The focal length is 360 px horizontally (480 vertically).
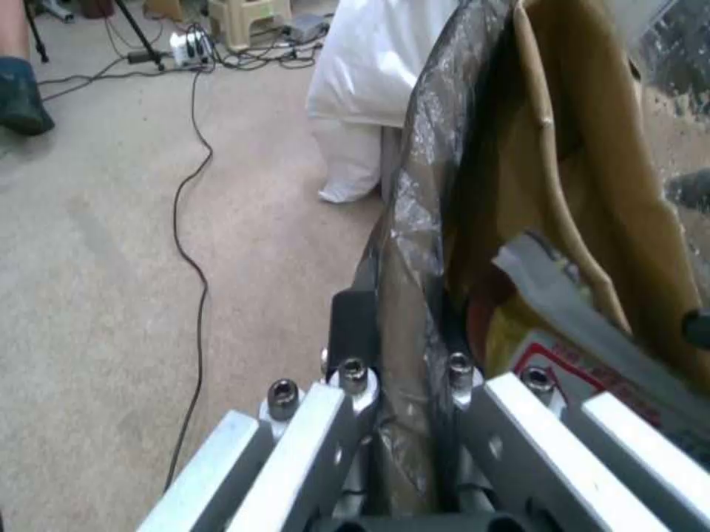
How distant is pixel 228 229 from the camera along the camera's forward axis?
918 mm

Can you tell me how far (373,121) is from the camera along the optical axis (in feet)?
2.623

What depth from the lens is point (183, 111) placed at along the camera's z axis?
4.471 ft

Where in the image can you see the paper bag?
(592, 171)

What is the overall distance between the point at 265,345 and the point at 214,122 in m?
0.863

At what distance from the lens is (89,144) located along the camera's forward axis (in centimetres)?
120.7

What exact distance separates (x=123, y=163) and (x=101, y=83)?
0.664 meters

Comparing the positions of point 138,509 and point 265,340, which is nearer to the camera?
point 138,509

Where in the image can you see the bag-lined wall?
[415,244]

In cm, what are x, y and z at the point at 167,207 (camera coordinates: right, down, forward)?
(-50.6, -12.4, 97.7)

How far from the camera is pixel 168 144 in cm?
120.3

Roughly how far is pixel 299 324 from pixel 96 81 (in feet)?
4.883

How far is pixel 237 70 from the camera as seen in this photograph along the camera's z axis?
1636mm

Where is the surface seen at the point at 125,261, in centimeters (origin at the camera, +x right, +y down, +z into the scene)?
(-53.7, -1.3, 84.6)

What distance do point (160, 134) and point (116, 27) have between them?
4.298ft

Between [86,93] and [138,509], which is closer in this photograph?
[138,509]

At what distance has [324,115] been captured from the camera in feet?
2.834

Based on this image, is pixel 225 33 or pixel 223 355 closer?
pixel 223 355

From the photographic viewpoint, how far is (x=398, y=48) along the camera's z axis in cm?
70.1
